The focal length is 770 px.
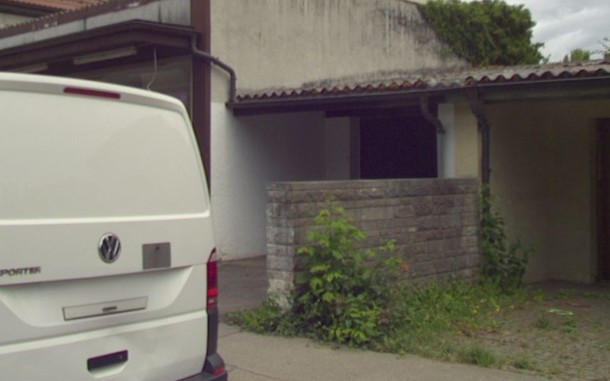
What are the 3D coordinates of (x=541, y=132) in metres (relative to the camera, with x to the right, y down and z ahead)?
(3.04, -0.75, 10.24)

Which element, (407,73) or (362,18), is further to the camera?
(407,73)

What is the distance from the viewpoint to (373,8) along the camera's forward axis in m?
13.9

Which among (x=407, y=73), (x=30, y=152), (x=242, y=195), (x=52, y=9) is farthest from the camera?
(x=52, y=9)

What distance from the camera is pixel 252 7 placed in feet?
37.5

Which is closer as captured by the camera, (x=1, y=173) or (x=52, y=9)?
(x=1, y=173)

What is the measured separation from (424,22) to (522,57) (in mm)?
3453

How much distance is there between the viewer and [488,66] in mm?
16988

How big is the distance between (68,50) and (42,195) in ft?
31.1

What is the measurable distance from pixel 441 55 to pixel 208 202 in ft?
44.6

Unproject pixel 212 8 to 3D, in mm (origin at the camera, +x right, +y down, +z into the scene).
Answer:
(-1350, -2552, 10820)

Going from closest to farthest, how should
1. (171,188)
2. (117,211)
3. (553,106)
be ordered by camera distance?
(117,211)
(171,188)
(553,106)

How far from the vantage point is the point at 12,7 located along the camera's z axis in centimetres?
2444

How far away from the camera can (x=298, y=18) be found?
40.2ft

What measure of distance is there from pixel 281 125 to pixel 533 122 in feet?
24.5

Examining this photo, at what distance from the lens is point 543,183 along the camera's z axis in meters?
10.5

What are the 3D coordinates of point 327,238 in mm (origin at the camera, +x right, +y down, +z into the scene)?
(90, 206, 3438)

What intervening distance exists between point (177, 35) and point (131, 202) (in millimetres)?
9488

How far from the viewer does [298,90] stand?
12312mm

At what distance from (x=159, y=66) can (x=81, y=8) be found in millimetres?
18131

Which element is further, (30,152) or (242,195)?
(242,195)

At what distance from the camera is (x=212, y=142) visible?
2841 mm

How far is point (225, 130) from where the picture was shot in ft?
9.61
